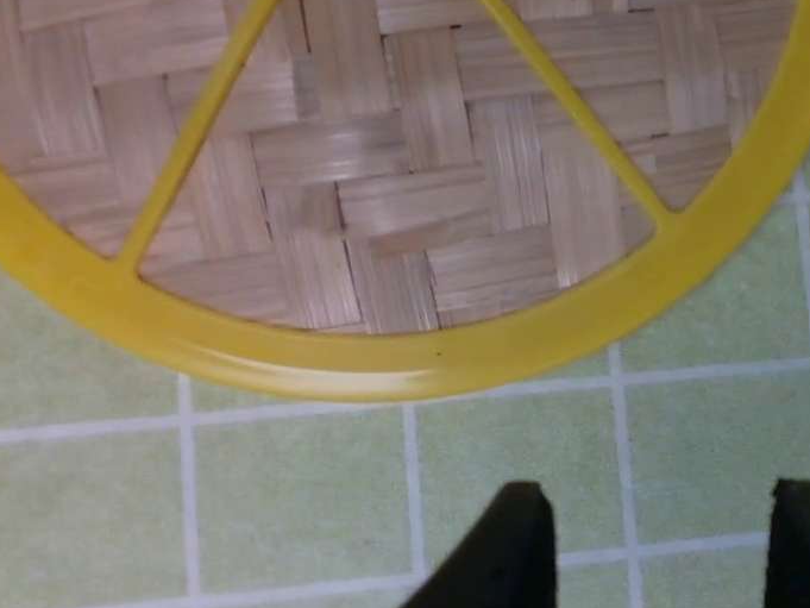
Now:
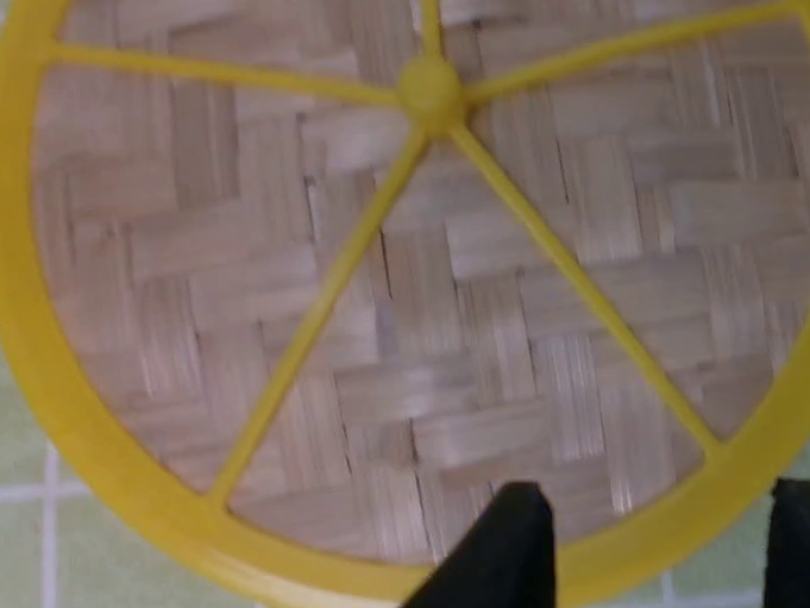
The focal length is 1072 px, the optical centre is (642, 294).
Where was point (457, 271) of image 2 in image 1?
[384, 26]
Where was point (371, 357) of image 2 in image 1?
[290, 116]
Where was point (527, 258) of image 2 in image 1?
[463, 14]
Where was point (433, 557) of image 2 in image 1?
[365, 329]
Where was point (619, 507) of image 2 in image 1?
[564, 279]
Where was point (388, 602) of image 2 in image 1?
[321, 374]
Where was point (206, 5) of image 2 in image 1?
out of view
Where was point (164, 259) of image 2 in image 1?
[57, 4]
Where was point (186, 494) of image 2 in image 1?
[93, 260]
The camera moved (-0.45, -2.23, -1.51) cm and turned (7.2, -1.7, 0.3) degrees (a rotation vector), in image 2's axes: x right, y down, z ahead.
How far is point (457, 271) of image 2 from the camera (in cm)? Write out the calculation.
Same point in image 1: (384, 26)
Lens distortion: small
Corrected for the turn = (384, 26) rotated by (-7.2, 1.7, -0.3) degrees = (422, 168)
Shift in y = 168 - 271 = -103 px
Pixels from centre = 168 - 294 = -126 px
Depth = (focal length * move down - pixels from centre * move ahead) / shift = (1072 * (-2.23) - (-126) * (-1.51)) / (-103) = (-2390.56 - 190.26) / (-103) = -2580.82 / (-103) = 25.1 cm
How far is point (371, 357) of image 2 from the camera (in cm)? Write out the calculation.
Same point in image 1: (290, 116)
Lens distortion: small
Corrected for the turn = (290, 116) rotated by (-7.2, 1.7, -0.3) degrees = (329, 255)
Shift in y = 255 - 357 = -102 px
Pixels from centre = 255 - 294 = -39 px
Depth = (focal length * move down - pixels from centre * move ahead) / shift = (1072 * (-2.23) - (-39) * (-1.51)) / (-102) = (-2390.56 - 58.89) / (-102) = -2449.45 / (-102) = 24.0 cm
